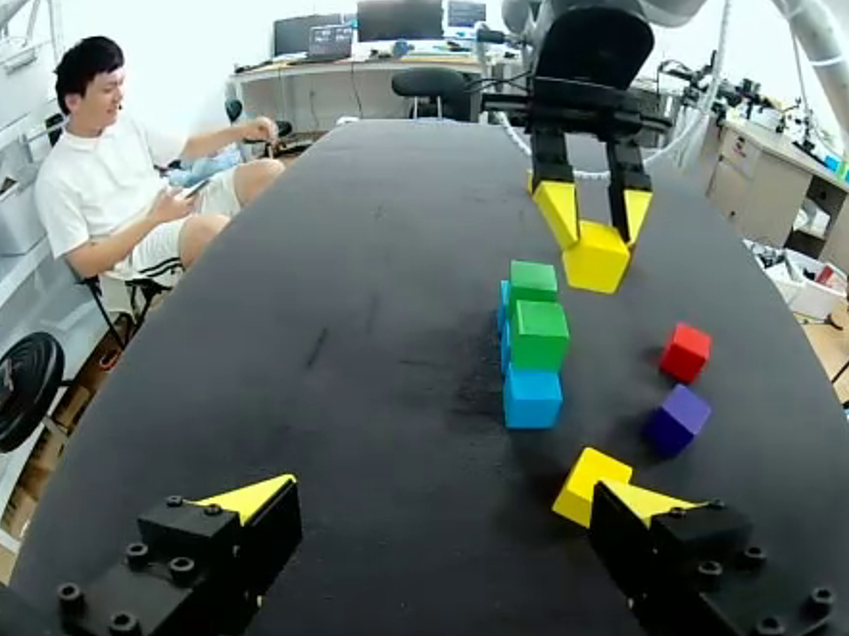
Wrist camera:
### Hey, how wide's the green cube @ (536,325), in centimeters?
3.2 cm

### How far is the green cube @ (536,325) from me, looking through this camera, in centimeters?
23.0 cm

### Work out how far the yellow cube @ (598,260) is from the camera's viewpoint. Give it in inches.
8.6 in

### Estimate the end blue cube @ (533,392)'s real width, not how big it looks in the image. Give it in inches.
1.3 in

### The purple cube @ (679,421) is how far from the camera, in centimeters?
21.6 cm

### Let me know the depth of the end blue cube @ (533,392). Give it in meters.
0.231 m

